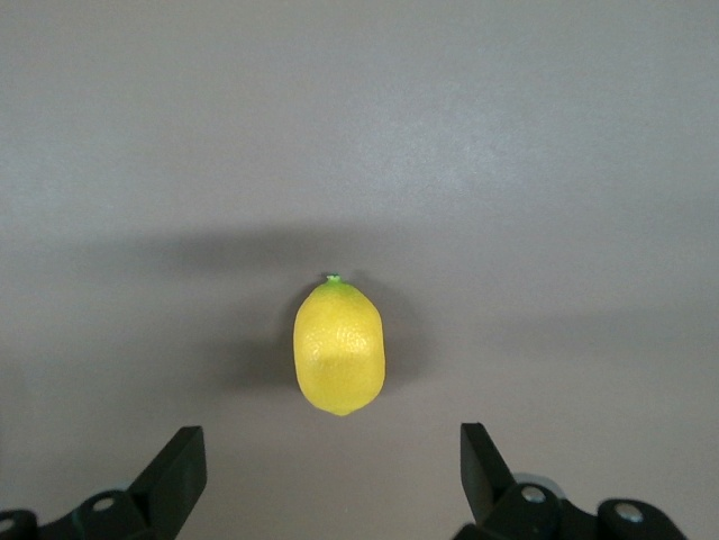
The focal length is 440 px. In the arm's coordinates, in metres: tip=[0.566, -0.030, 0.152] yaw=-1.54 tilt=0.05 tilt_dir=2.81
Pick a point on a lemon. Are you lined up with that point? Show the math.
Lemon: pixel (339, 348)
Spot straight below the gripper: (345, 343)
Gap right in the picture ~ -0.003 m
Gap up in the picture ~ -0.003 m
Picture right, in the arm's axes = (cos(yaw), sin(yaw)) = (cos(-1.54), sin(-1.54)) = (0.031, -1.000)
Picture up, in the arm's axes = (-sin(yaw), cos(yaw)) = (1.000, 0.031)
Move = gap right * picture right + gap up * picture up = -0.003 * (0.031, -1.000) + (-0.003) * (1.000, 0.031) = (-0.003, 0.003) m
Target = tip + move = (0.566, -0.030) + (-0.003, 0.003) = (0.563, -0.027) m
Distance to move = sqrt((-0.003)**2 + 0.003**2) = 0.004 m
Lined up (within 0.02 m)? 0.004 < 0.02, so yes
